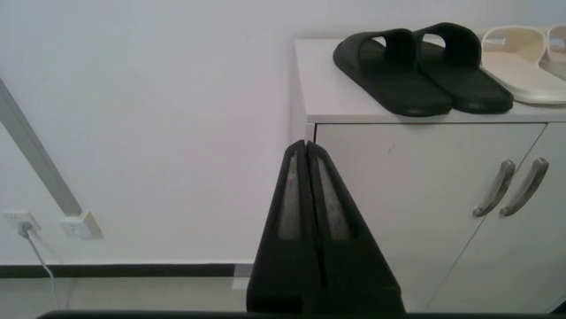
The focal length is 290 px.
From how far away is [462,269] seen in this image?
0.535 meters

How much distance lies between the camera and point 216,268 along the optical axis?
100.3cm

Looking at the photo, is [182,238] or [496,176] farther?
[182,238]

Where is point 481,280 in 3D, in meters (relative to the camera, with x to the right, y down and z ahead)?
(0.400, 0.236, 0.560)

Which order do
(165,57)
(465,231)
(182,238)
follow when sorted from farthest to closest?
(182,238) → (165,57) → (465,231)

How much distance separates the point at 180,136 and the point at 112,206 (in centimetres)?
32.7

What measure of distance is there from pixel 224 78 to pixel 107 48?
23.5cm

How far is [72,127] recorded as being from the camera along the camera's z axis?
2.192 feet

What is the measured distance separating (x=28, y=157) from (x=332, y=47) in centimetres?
74.7

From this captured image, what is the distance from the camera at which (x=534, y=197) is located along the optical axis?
0.428 m

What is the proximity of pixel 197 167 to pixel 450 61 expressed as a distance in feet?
1.936

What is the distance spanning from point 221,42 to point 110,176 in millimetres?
467

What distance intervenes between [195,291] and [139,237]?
276 mm

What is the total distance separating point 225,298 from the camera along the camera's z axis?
98.0 cm

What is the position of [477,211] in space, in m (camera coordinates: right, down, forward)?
(0.299, 0.075, 0.430)

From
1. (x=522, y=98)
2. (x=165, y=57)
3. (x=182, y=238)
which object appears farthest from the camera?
(x=182, y=238)

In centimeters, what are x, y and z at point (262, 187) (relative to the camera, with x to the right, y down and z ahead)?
(-4.9, 7.0, 79.0)

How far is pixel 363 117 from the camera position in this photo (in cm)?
32.2

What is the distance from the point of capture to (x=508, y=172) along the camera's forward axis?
0.372m

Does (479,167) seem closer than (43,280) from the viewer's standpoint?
Yes

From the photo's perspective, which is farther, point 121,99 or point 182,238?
point 182,238

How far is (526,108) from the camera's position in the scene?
344mm

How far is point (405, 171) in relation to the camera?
0.379 metres
